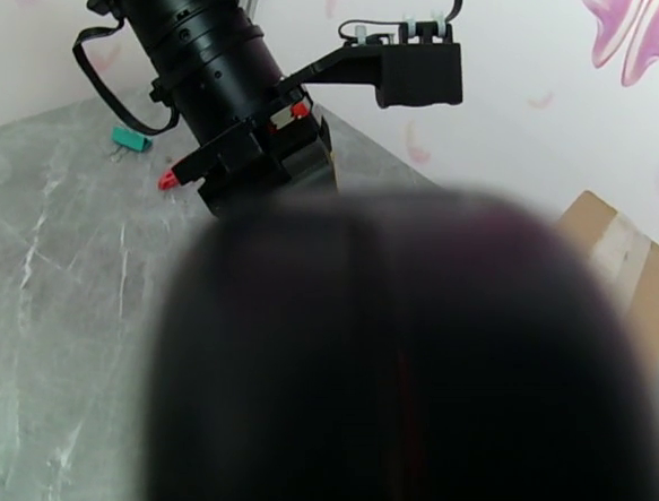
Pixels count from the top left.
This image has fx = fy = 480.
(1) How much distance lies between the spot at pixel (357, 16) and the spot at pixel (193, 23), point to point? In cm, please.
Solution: That's roughly 52.2 centimetres.
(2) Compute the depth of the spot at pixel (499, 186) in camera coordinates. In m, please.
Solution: About 0.605 metres from the camera.
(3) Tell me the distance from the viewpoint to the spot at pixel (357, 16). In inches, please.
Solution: It's about 25.4 inches away.
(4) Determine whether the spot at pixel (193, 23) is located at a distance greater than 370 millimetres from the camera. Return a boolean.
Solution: False
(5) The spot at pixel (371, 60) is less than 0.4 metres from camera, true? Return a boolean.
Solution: True
